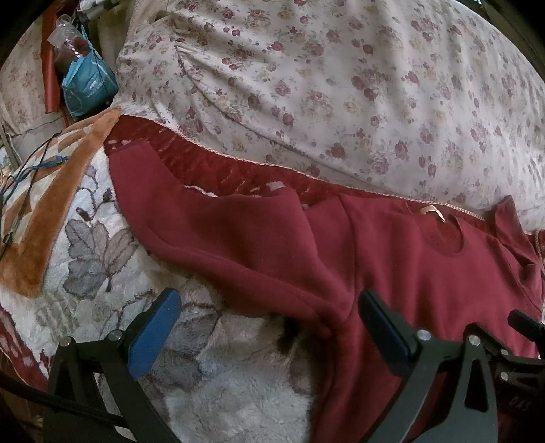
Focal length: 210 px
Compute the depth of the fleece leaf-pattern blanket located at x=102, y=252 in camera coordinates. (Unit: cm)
21.3 centimeters.
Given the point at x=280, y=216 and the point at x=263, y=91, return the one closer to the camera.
The point at x=280, y=216.
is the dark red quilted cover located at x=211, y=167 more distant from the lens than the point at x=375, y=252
Yes.
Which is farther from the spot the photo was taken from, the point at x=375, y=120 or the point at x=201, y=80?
The point at x=201, y=80.
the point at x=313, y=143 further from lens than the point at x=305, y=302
Yes.
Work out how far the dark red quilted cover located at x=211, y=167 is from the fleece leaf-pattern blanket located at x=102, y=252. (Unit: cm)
22.1 centimeters.
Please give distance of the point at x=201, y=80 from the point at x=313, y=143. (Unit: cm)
25.4 centimeters.
